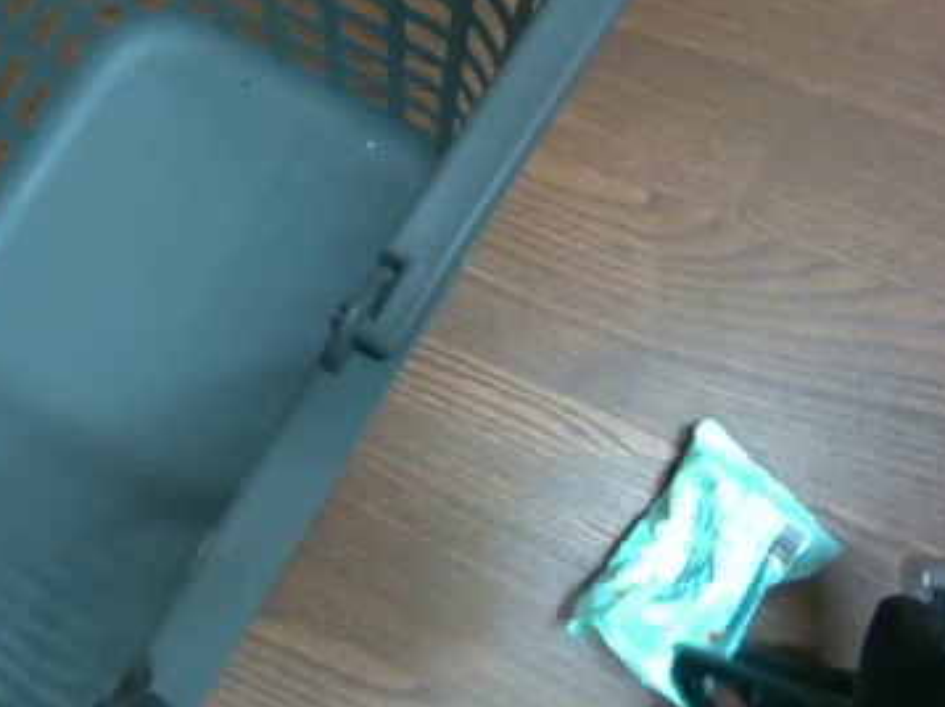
fingertips → the basket at pixel (38, 143) = 0.441 m
